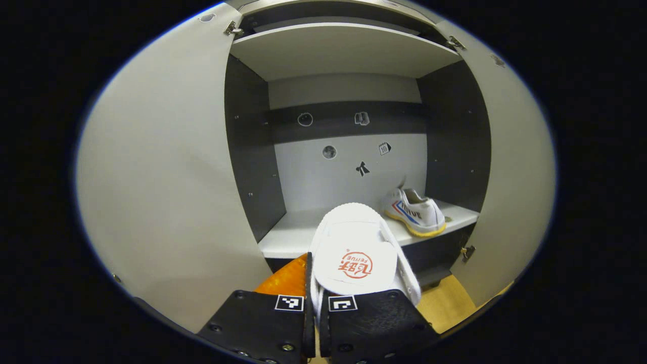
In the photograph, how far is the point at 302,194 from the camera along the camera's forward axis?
44.2 cm

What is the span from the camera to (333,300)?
6.4cm

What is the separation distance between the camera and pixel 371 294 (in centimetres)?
6.3

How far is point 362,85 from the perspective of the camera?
0.354 m

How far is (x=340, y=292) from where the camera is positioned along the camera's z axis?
0.076m

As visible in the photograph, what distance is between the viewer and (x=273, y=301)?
0.193 feet

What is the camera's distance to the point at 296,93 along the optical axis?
36.0 centimetres

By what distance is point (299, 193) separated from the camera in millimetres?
441
